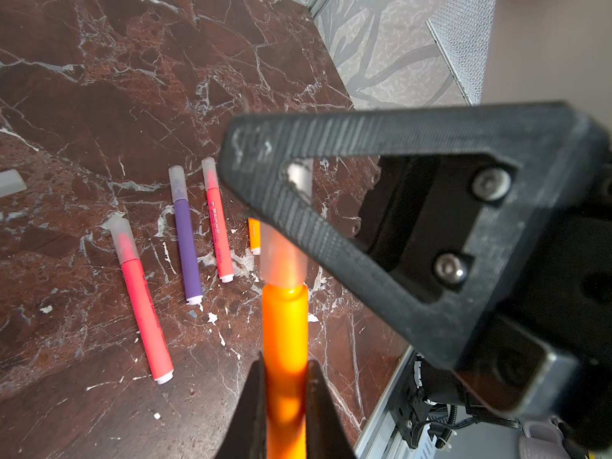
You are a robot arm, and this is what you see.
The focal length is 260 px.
* **point <359, 70> distance from viewpoint:** 67.4 cm
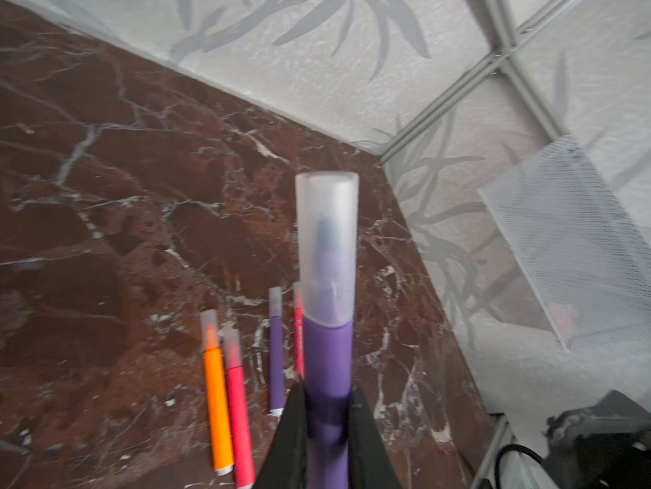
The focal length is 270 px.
* **point <603, 25> distance from viewpoint:** 54.6 cm
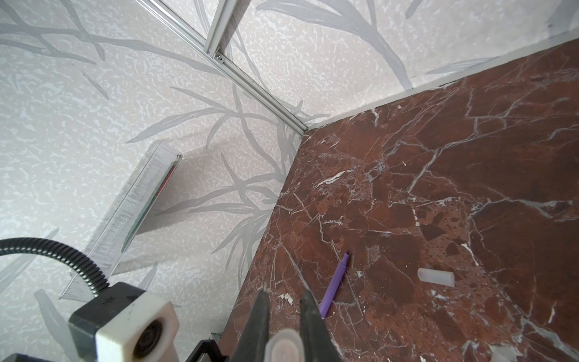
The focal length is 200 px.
* **point <75, 161> distance from viewpoint:** 48.9 cm
